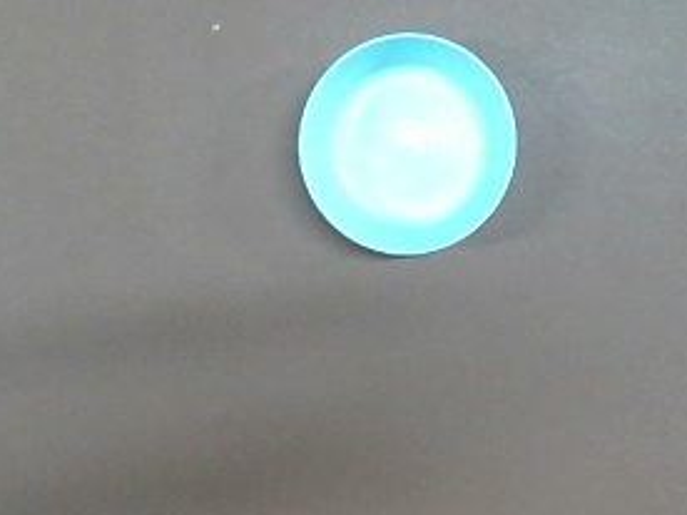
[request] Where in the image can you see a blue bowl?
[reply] (406,148)
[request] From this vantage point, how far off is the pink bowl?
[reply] not in this picture
